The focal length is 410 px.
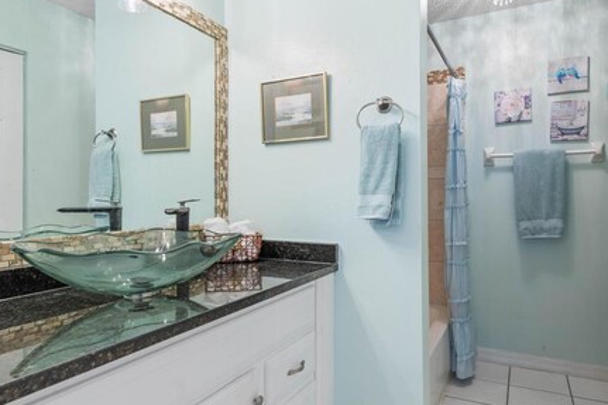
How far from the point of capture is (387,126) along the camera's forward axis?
1.52 m

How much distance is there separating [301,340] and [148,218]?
0.74 metres

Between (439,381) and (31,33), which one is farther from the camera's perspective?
(439,381)

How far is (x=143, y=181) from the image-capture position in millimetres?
1587

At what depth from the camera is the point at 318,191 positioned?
5.68 ft

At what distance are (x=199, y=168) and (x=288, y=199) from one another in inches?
16.2

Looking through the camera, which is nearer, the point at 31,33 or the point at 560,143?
the point at 31,33

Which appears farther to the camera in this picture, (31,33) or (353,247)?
(353,247)

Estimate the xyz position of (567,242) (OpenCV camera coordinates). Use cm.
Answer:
(174, 26, 275)

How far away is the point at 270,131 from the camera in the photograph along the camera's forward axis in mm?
1814

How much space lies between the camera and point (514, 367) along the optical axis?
2874 mm

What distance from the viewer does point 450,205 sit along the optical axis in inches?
99.4

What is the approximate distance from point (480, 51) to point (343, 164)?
1934 mm

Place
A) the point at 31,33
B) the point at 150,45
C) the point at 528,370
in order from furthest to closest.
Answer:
the point at 528,370 → the point at 150,45 → the point at 31,33

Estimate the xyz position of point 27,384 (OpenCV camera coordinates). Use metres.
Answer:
(-0.42, 0.27, 0.63)

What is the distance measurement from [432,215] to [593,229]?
39.6 inches

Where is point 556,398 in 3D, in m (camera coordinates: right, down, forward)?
(1.46, 1.13, 2.42)

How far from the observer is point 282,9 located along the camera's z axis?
1783mm

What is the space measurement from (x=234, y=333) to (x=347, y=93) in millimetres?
1027

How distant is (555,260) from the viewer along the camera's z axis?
9.14 feet

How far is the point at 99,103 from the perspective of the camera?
55.3 inches

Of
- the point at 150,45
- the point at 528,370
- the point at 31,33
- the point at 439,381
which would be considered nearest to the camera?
the point at 31,33

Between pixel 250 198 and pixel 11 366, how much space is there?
1273mm
